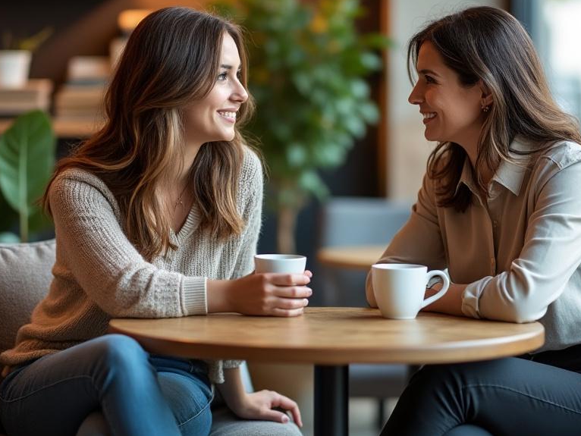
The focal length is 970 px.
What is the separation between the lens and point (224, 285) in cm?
173

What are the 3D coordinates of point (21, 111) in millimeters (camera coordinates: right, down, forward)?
(-1228, -489, 4435)

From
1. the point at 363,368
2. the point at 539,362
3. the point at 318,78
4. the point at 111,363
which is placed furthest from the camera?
the point at 318,78

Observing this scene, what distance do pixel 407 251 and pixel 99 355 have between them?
2.38 ft

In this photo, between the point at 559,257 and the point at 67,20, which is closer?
the point at 559,257

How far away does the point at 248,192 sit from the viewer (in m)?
2.05

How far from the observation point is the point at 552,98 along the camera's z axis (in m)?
1.94

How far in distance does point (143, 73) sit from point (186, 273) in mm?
409

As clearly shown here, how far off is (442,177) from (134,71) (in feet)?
2.20

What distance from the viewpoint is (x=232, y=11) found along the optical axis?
4255mm

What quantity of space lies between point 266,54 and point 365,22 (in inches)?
28.4

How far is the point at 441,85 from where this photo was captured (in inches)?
76.0

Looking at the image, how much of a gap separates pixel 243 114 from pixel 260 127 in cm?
211

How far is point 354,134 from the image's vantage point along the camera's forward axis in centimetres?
443

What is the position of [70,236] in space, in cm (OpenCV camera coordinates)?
(-41, 3, 180)

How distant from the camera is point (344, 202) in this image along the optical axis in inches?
151

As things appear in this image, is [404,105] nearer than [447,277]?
No

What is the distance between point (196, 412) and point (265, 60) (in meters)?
2.63

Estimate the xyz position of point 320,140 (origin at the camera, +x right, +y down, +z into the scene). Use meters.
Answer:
(0.13, -0.34, 4.30)

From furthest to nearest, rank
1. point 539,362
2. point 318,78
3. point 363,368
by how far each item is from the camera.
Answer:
point 318,78
point 363,368
point 539,362

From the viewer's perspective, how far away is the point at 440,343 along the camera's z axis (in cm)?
144

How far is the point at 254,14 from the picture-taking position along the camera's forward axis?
424cm

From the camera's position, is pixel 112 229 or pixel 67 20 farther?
pixel 67 20
